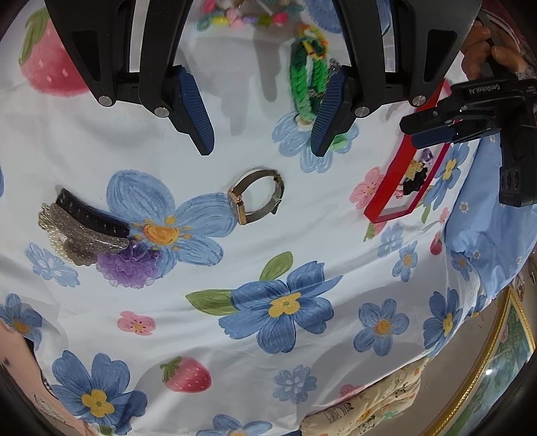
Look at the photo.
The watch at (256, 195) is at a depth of 22.1 centimeters.
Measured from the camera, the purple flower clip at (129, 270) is 18.4 centimeters away.
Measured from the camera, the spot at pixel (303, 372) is 36.7 centimeters away.
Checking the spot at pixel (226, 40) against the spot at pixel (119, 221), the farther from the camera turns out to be the spot at pixel (119, 221).
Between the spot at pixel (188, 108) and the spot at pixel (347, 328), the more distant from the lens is the spot at pixel (347, 328).
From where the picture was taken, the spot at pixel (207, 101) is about 14.2 centimeters away.
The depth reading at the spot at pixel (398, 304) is 45.3 centimeters.
